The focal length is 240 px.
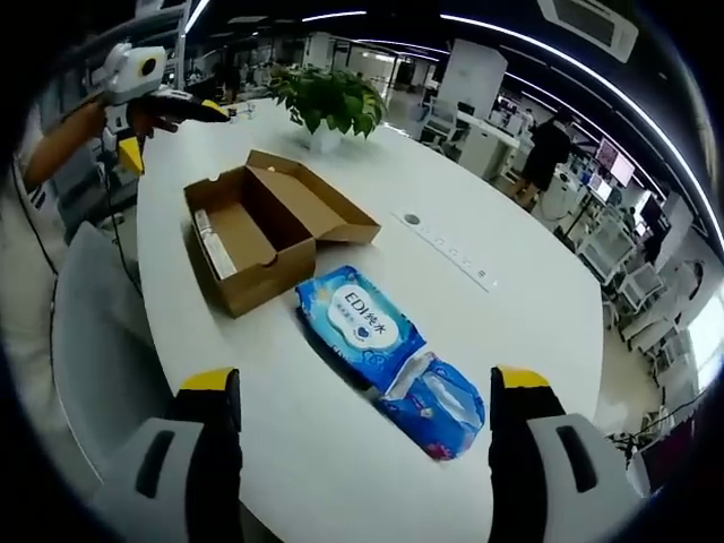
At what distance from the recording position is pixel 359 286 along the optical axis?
35.5 cm

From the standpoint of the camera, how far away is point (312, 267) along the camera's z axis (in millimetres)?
379

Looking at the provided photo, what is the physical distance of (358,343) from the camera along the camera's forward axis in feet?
0.97

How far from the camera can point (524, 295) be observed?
470mm

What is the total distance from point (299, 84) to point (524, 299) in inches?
33.89

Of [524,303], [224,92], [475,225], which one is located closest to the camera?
[524,303]

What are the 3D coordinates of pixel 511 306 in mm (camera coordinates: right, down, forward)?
(324, 84, 441)

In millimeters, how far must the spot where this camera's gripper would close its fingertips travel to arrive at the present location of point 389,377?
166

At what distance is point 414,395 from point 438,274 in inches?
10.43

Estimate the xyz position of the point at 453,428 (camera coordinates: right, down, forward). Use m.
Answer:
(0.105, 0.188, 0.217)

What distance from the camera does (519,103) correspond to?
362.1 cm

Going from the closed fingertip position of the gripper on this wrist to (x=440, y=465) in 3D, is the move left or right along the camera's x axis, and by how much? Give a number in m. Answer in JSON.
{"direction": "right", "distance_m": 0.094}

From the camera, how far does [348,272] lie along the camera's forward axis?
0.37 meters

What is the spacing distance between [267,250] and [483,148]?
3.04 metres

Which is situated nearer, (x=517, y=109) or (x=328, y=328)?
(x=328, y=328)

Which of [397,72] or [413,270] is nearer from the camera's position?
[413,270]

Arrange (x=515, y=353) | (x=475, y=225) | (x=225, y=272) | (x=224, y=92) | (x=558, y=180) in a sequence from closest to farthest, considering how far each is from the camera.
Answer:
1. (x=225, y=272)
2. (x=515, y=353)
3. (x=475, y=225)
4. (x=558, y=180)
5. (x=224, y=92)

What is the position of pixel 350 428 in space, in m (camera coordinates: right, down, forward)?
(-0.016, 0.204, 0.252)

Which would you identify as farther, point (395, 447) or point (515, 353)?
point (515, 353)

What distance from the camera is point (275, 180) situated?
1.536ft

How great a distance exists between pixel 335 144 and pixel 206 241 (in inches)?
24.17

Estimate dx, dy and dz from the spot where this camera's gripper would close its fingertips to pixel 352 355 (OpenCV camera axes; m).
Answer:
(-0.024, 0.056, 0.157)

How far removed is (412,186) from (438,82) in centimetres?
555.1

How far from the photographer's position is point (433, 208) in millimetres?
625

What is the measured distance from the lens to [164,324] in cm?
27.7

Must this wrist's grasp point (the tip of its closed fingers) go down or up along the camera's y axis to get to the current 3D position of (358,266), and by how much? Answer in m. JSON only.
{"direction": "up", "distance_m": 0.057}

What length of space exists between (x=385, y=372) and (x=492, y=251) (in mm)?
451
